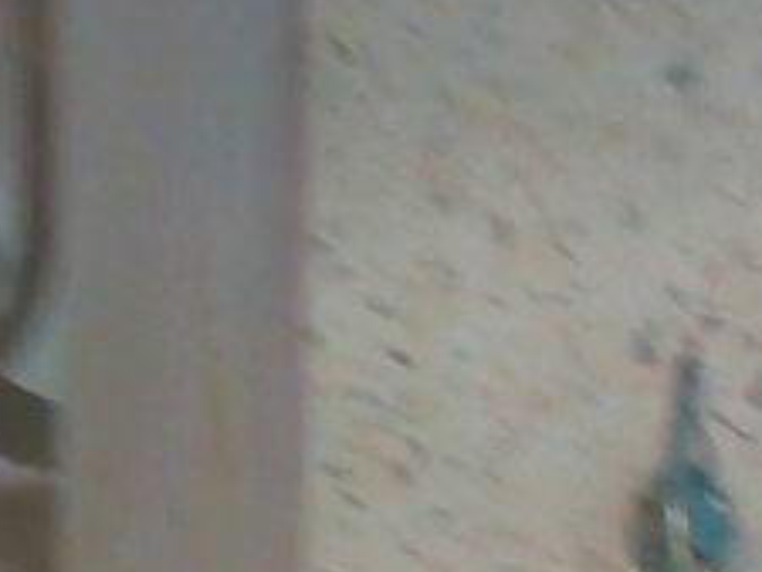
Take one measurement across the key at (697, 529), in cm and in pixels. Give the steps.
Real size ≈ 1.4 cm
Opposite edges: (635, 529), (739, 529)
Size in the image = 739 - 635 = 104 px
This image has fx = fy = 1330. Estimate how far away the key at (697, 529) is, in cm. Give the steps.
Depth = focal length × real size / size in the image = 1330 × 1.4 / 104 = 17.9 cm
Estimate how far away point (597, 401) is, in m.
0.18
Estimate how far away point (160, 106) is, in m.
0.15
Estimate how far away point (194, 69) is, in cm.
15.6
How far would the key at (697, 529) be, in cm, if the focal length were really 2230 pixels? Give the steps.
Depth = focal length × real size / size in the image = 2230 × 1.4 / 104 = 30.0 cm
